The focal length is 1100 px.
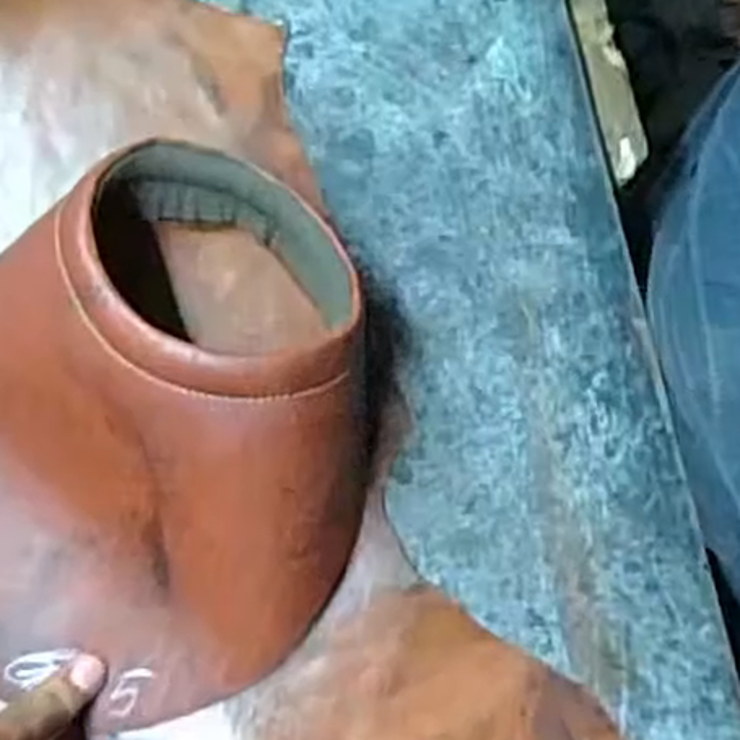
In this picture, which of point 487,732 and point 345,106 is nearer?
point 487,732

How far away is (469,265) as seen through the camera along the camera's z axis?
481 mm

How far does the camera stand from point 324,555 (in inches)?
16.79

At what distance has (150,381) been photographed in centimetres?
39.5

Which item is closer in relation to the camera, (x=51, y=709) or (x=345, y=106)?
(x=51, y=709)

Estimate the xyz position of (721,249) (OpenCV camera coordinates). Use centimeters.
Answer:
(12.0, -4.2, 38.8)

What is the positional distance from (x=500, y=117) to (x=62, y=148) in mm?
200

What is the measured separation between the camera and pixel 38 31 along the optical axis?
18.91 inches

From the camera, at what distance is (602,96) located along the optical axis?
0.504 m

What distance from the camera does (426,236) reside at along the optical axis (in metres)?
0.483

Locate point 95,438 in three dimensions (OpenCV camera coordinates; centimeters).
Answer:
(-10.5, 2.5, 41.6)

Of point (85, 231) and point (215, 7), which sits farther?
point (215, 7)

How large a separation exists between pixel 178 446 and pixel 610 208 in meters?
0.216

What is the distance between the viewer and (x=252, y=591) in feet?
1.387

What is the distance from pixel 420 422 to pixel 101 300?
146 mm

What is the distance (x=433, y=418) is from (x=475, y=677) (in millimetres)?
101

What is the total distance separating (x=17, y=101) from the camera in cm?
48.3

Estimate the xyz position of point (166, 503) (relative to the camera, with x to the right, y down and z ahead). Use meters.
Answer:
(-0.077, 0.049, 0.417)

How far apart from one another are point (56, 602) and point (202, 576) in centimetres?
6.3

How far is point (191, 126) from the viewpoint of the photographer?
49.2cm

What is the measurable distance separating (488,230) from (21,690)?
0.267 meters
